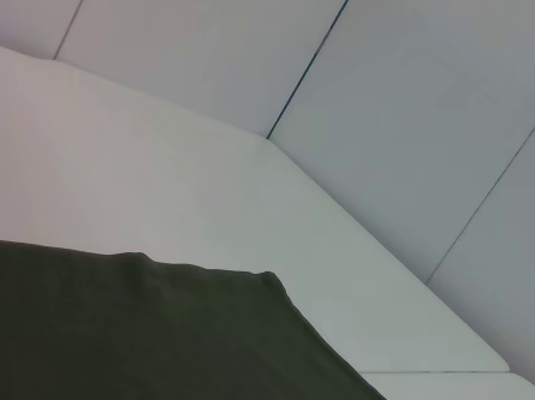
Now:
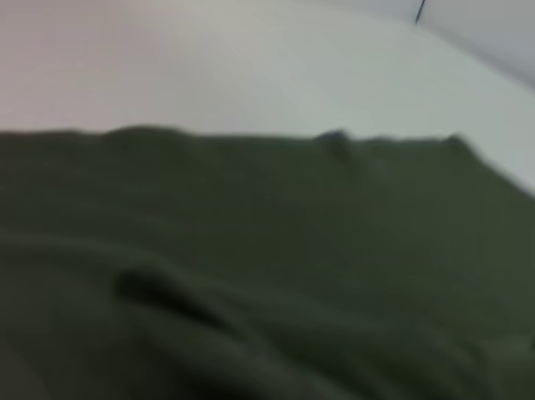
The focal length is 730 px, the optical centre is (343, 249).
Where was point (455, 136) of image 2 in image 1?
[267, 274]
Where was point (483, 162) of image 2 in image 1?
[290, 306]
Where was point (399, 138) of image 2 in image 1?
[209, 268]
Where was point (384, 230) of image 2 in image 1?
[156, 378]
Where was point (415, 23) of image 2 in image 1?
[265, 141]
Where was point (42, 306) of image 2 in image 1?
out of view
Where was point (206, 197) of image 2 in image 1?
out of view
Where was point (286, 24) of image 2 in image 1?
[126, 120]
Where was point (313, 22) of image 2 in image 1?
[157, 122]
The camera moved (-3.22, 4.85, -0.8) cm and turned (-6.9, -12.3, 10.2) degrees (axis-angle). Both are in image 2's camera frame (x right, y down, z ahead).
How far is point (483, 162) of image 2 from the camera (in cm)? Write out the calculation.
Same point in image 1: (290, 306)
Lens distortion: small
Corrected for the turn = (290, 306) rotated by (6.9, 12.3, -10.2) degrees = (450, 213)
Disparity in y = 213 - 162 = 51 px
Pixels from centre = 213 - 249 = -36 px
Depth = (focal length * move down - pixels from centre * move ahead) / disparity = (730 * 4.85 - (-36) * (-0.8)) / 51 = (3540.5 - 28.8) / 51 = 3511.7 / 51 = 68.9 cm
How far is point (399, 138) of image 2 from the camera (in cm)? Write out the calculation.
Same point in image 1: (209, 268)
Lens distortion: small
Corrected for the turn = (209, 268) rotated by (6.9, 12.3, -10.2) degrees = (364, 190)
Disparity in y = 190 - 138 = 52 px
Pixels from centre = 190 - 249 = -59 px
Depth = (focal length * move down - pixels from centre * move ahead) / disparity = (730 * 4.85 - (-59) * (-0.8)) / 52 = (3540.5 - 47.2) / 52 = 3493.3 / 52 = 67.2 cm
